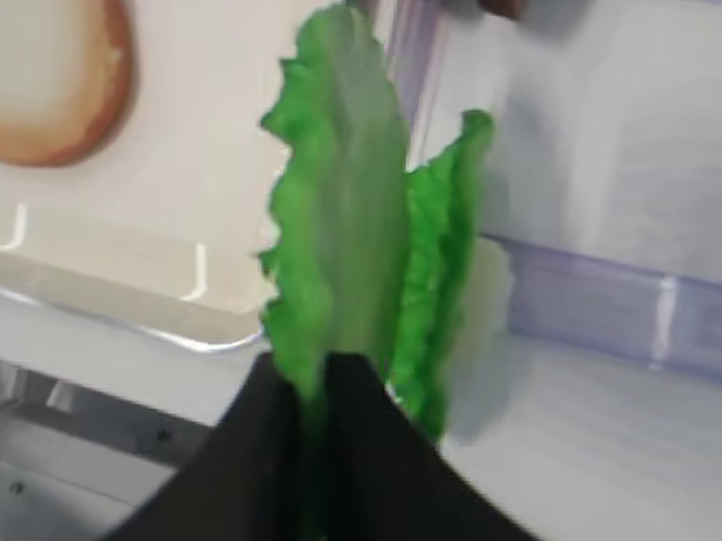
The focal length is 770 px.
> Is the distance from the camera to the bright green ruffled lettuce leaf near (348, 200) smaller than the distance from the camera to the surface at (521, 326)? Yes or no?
yes
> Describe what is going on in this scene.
A dark gripper at the bottom of the view holds a piece of lettuce in the middle of the picture. Behind it, on the left, is a pale tray with a browned, bread-like item on it, and on the right are white and pale lavender surfaces. The picture is somewhat blurry.
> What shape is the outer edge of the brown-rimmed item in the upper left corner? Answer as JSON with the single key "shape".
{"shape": "round"}
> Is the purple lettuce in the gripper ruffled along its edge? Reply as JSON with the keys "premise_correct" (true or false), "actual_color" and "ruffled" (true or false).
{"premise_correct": false, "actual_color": "green", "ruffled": true}
